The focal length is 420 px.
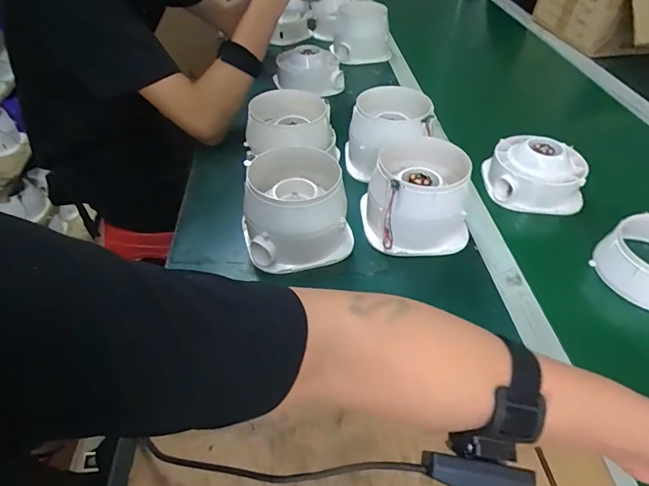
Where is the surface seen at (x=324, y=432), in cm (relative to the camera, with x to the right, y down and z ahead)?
(0.0, 17.0, 37.3)

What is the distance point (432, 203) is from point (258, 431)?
0.307m

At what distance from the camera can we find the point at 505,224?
27.74 inches

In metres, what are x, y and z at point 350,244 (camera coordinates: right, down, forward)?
(0.033, 0.002, 0.531)

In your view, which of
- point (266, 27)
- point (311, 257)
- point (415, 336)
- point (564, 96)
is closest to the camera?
point (415, 336)

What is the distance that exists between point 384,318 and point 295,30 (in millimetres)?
1007

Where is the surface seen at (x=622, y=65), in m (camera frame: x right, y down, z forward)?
(0.695, -0.415, 0.970)

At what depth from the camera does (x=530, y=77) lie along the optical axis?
1.254 meters

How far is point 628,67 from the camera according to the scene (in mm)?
969

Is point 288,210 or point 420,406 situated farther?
point 288,210

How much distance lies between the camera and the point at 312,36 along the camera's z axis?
1078 millimetres

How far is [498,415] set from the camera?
0.265 meters

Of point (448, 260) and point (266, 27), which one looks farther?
point (266, 27)

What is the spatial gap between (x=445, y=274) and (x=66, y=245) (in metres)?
0.441

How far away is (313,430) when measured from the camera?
1.220 ft

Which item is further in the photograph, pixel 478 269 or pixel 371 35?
pixel 371 35

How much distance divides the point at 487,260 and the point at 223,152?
1.523 ft

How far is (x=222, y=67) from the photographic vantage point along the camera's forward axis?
2.196ft

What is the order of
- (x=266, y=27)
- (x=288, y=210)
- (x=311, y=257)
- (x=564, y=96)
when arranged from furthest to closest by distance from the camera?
1. (x=564, y=96)
2. (x=266, y=27)
3. (x=311, y=257)
4. (x=288, y=210)

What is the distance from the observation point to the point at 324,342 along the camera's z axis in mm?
254

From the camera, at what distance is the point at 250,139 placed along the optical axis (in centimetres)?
61.0

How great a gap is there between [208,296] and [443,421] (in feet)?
0.585

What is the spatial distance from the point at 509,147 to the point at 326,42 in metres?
0.607
